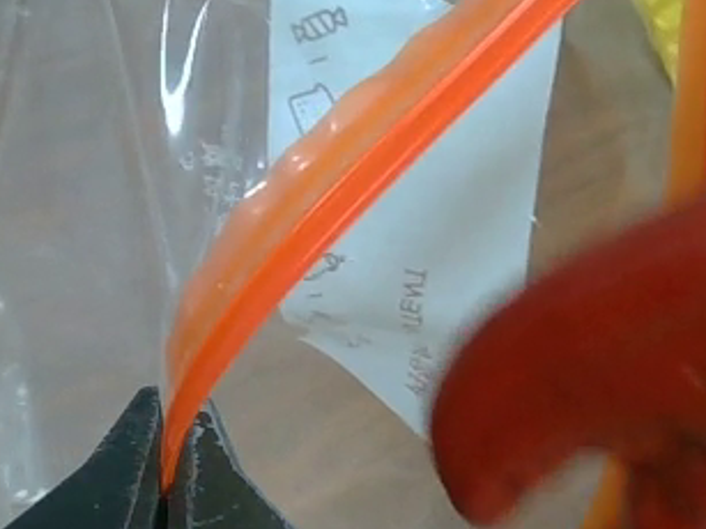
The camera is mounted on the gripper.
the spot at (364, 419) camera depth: 370 mm.
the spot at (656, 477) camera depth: 110 mm.
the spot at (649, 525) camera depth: 115 mm.
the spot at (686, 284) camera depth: 93 mm.
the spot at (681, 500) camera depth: 108 mm.
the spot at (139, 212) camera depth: 336 mm.
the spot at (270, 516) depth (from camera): 95 mm.
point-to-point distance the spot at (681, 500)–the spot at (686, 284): 30 mm.
